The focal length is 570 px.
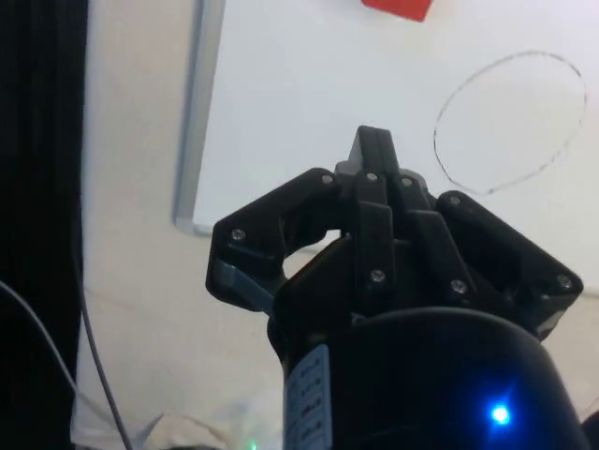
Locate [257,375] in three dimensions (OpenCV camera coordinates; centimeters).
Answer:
(-6.2, 20.1, 81.7)

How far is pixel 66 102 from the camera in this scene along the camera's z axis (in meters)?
1.152

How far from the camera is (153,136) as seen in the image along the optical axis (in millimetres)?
551

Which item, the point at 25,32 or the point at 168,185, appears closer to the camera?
the point at 168,185

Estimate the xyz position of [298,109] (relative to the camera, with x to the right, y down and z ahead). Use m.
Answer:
(-0.003, -0.117, 0.529)

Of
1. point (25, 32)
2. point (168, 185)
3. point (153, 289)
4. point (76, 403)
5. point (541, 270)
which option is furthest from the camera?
point (25, 32)

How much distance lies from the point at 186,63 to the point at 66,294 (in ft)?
2.582

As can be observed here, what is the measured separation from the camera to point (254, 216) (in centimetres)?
16.7

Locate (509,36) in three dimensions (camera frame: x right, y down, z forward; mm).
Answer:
(177, -169, 487)

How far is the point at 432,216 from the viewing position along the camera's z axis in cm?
16.3

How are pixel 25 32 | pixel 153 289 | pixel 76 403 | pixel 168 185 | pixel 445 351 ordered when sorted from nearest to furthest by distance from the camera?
1. pixel 445 351
2. pixel 168 185
3. pixel 153 289
4. pixel 76 403
5. pixel 25 32

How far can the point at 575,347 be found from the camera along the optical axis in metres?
0.793

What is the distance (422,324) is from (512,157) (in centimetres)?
49.9

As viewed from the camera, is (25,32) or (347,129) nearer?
(347,129)

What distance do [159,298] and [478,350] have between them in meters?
0.635

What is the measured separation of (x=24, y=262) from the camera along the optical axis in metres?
1.172

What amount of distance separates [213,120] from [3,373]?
0.801 meters

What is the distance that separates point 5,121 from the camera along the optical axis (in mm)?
1158

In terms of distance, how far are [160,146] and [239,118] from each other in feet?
0.284

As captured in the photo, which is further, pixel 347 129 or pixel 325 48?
pixel 347 129

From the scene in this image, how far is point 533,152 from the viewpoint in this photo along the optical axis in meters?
0.565

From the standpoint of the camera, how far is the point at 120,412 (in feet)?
2.857

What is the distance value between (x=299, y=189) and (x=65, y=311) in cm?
107.4
